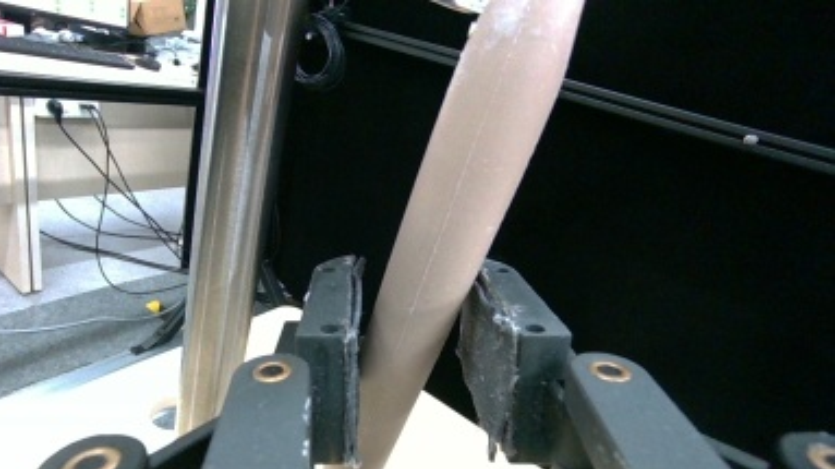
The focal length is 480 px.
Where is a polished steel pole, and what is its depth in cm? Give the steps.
Position in the image: (240, 197)
Edges: (195, 213), (263, 220)
Size in the image = √((263 − 195)² + (220 − 213)²) = 68 px
Physical size ≈ 1.6 cm
Depth = focal length × physical size ÷ size in the image = 480 × 1.6 ÷ 68 = 11.3 cm
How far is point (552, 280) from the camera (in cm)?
104.5
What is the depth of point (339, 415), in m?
0.080
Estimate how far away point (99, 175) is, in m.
1.455
